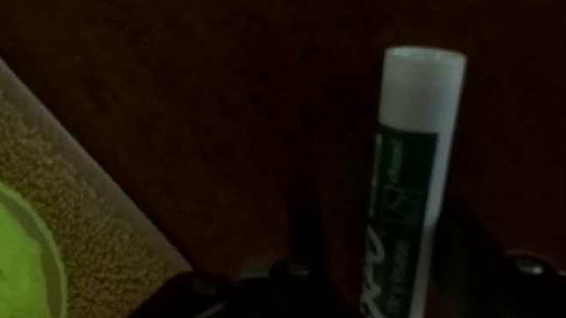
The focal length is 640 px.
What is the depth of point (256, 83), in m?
0.160
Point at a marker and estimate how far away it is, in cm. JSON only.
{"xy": [423, 70], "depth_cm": 15.0}
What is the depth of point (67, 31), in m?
0.155
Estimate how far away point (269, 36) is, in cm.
15.6
